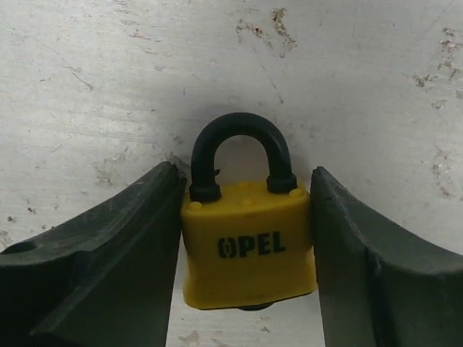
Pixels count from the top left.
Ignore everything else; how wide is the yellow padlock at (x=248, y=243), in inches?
Something like 1.6 in.
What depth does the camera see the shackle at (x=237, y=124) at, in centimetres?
Its depth is about 13.4 cm.
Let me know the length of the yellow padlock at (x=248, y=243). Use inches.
close to 2.5 in
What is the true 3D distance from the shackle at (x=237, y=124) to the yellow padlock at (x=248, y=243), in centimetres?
3.8 cm
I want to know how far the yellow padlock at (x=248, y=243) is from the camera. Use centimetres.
Looks like 12.7 cm.
